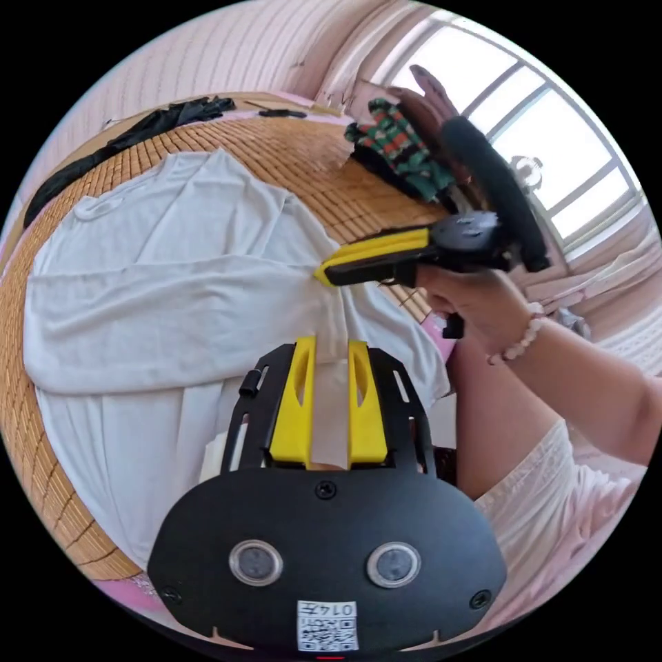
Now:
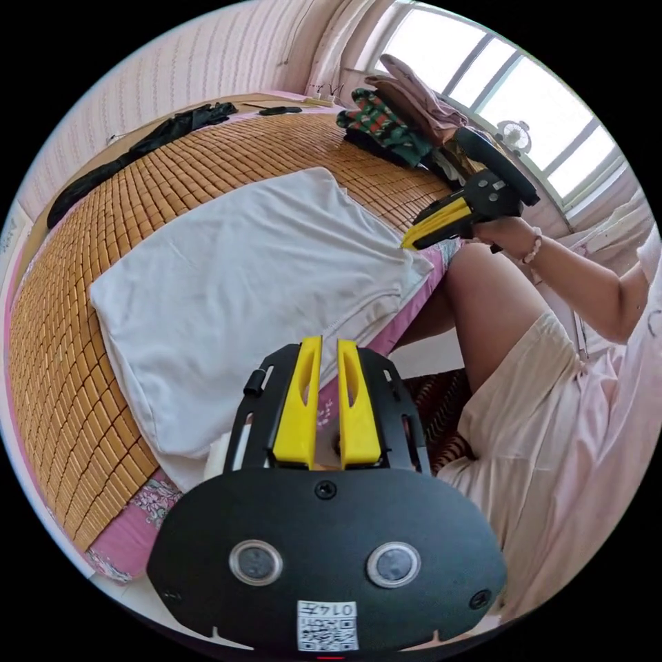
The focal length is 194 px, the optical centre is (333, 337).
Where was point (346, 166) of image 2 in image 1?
[350, 195]
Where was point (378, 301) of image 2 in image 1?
hidden
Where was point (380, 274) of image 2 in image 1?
hidden
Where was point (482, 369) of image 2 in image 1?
[476, 478]
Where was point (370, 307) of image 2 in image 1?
hidden
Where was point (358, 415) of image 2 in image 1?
moved
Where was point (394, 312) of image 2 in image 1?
hidden
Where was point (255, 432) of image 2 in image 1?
on the gripper
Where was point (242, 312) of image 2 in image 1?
[191, 460]
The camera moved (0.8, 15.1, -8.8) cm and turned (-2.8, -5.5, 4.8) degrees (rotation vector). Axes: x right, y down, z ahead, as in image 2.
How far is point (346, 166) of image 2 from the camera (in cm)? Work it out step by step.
In image 1: (350, 195)
Lens distortion: too large to triangulate
Depth: about 43.4 cm
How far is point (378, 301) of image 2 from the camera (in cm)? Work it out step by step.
In image 1: hidden, so can't triangulate
Depth: about 30.6 cm
